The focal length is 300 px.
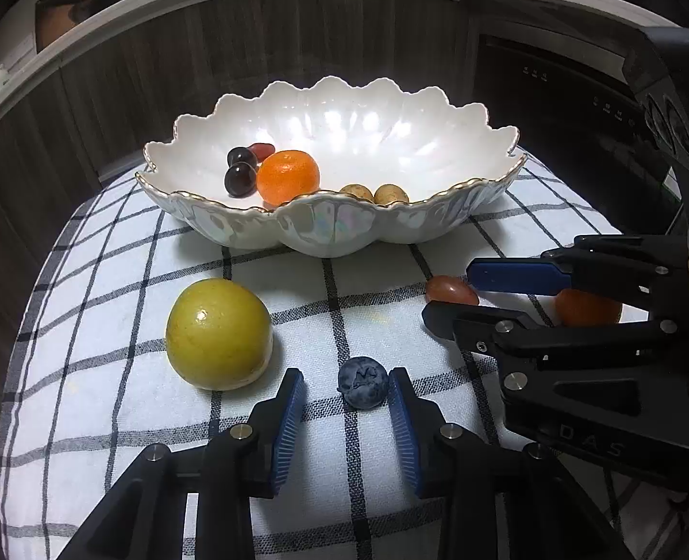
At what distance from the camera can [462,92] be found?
65.2 cm

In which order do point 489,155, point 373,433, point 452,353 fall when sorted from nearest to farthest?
point 373,433, point 452,353, point 489,155

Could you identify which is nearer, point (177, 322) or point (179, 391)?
point (177, 322)

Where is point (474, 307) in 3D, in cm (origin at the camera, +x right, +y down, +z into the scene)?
(5.3, 1.1, 11.2)

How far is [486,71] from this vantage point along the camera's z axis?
0.544 meters

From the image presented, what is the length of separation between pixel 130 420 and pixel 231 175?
18.3cm

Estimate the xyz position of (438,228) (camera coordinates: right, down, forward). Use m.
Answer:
(0.046, -0.026, 0.140)

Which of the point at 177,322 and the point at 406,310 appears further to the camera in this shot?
the point at 406,310

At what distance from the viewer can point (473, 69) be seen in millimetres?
579

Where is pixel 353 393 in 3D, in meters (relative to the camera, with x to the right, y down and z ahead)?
(0.003, 0.045, 0.112)

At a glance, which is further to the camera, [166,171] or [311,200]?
[166,171]

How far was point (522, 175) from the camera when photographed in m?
0.256

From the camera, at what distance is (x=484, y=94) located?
23.18 inches

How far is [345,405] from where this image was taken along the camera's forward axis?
11.8 centimetres

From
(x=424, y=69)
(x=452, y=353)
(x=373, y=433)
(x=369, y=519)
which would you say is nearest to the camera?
(x=369, y=519)

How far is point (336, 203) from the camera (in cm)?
10.4

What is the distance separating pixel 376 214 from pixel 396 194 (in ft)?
0.248

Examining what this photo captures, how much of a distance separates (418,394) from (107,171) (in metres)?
0.805

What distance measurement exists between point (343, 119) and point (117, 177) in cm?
61.3

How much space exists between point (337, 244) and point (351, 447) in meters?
0.088

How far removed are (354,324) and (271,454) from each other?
0.089 m

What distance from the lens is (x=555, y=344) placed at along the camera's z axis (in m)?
0.072

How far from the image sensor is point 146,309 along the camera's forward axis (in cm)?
15.4
